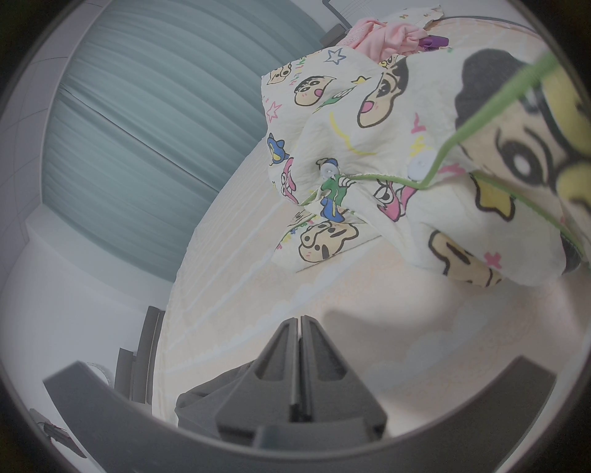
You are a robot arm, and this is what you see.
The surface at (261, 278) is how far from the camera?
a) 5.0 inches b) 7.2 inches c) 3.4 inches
b

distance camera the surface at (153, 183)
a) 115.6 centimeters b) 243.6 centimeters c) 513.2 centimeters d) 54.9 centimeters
a

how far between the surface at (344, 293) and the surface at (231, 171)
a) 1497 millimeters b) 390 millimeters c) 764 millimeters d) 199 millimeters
a

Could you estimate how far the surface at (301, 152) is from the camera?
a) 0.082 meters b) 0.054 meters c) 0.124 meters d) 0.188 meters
c

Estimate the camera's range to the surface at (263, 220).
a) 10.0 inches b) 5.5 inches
a

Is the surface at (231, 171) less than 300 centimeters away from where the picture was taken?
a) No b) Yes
b

